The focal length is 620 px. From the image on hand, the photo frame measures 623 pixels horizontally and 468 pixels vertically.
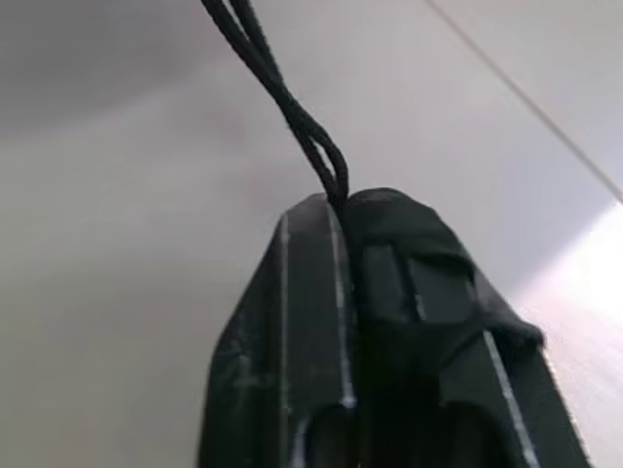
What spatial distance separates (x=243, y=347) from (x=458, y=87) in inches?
5.01

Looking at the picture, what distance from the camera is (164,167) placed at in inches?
4.40

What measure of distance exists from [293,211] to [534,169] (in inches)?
4.03

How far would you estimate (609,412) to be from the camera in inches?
5.13

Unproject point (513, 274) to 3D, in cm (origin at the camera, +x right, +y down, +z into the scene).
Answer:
(4.5, 0.9, 14.1)

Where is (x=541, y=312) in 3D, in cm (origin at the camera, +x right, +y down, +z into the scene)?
(5.0, 1.7, 13.8)

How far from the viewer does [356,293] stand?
70 mm

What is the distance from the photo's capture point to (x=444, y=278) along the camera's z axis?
0.071 meters

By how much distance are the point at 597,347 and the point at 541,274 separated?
0.019m

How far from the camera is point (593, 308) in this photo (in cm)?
14.6

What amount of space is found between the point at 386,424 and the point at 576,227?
0.113 metres

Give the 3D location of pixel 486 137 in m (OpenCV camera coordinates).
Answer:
(0.046, -0.025, 0.163)

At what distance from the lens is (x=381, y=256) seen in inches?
2.89

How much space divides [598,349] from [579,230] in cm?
3.3

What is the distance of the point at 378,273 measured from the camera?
0.071 meters

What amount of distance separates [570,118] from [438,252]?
13.3 cm

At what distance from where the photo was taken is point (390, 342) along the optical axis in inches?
2.56

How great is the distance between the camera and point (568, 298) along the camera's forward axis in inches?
5.68
